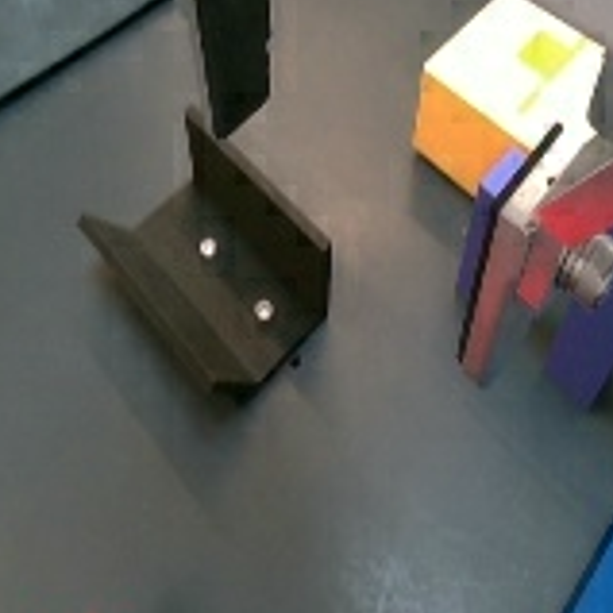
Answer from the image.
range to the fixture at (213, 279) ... 0.363 m
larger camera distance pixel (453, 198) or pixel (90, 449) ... pixel (453, 198)
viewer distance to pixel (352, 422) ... 0.326 m
